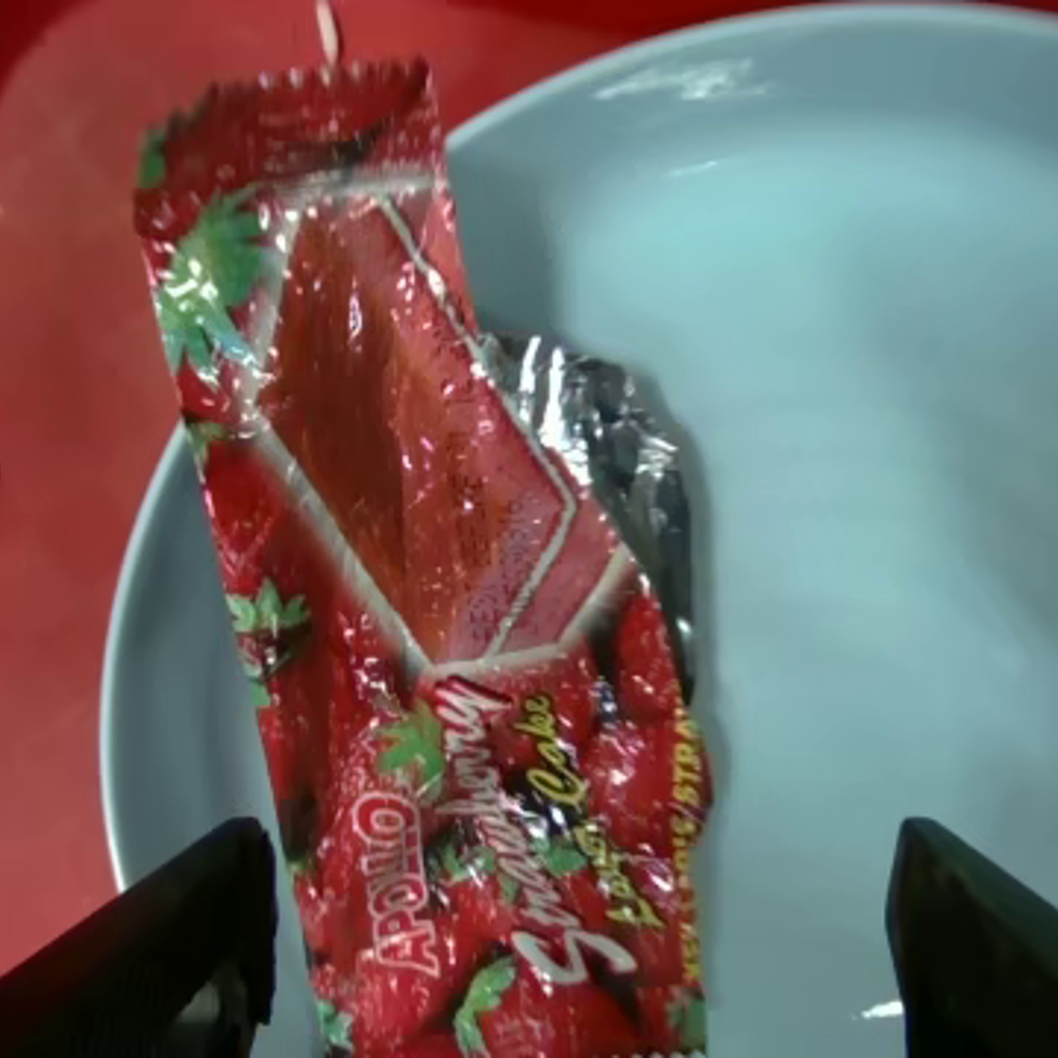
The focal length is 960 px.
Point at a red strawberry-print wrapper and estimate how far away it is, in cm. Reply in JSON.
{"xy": [442, 459], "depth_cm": 11.0}
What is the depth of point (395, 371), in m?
0.106
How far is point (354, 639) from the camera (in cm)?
11.4
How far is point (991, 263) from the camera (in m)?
0.124
